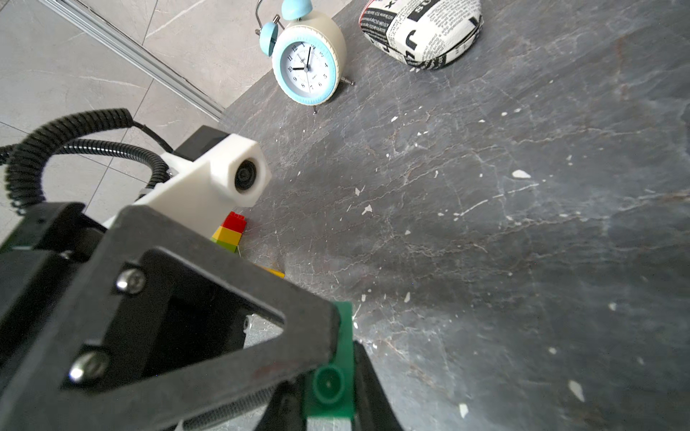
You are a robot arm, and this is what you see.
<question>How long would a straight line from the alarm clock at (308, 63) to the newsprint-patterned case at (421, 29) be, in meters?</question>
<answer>0.134 meters.</answer>
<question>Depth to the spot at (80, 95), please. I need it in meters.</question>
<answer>0.569 meters.</answer>
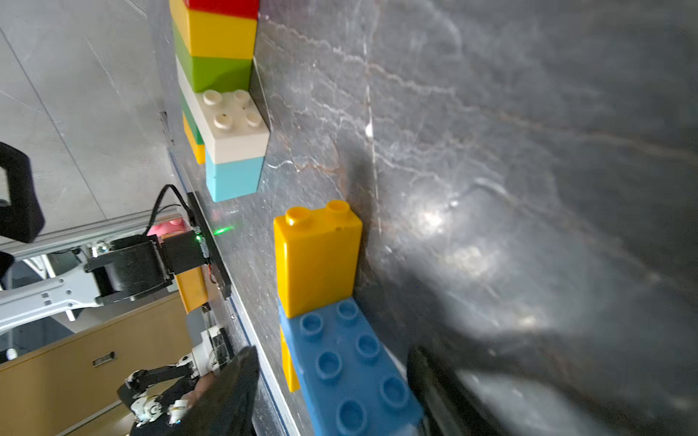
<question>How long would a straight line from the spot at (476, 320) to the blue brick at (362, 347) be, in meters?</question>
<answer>0.043 meters.</answer>
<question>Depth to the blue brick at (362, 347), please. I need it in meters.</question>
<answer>0.095 meters.</answer>
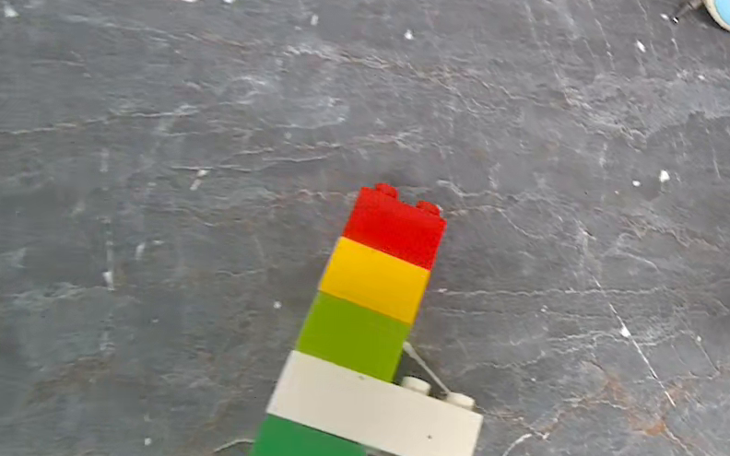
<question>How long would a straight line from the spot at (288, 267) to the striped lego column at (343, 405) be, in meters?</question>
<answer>0.065 meters.</answer>
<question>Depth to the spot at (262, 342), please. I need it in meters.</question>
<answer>0.239 meters.</answer>
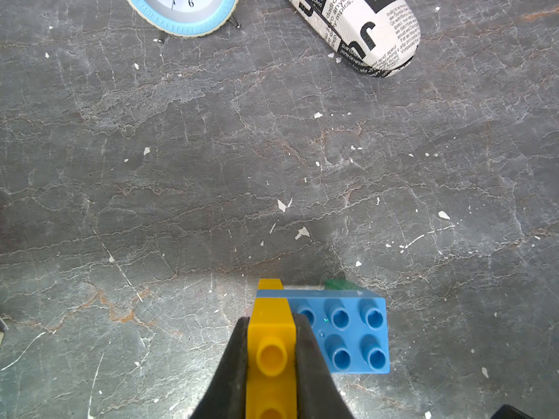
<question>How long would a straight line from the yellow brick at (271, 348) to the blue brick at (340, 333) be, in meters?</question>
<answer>0.055 meters.</answer>
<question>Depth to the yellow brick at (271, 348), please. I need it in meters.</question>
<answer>0.071 meters.</answer>
